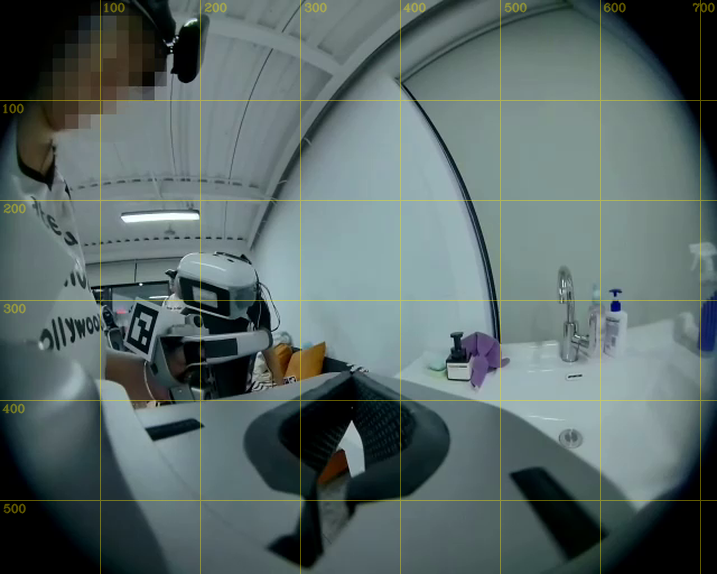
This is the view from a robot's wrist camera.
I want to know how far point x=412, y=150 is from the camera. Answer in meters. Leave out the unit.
0.62
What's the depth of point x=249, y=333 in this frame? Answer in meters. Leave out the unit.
0.17
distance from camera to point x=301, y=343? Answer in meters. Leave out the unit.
1.64
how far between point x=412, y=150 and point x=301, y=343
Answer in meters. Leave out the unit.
1.75
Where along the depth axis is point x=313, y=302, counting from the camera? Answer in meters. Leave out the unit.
1.39
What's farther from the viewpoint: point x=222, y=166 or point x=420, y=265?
point x=222, y=166
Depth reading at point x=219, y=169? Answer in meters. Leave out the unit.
1.44
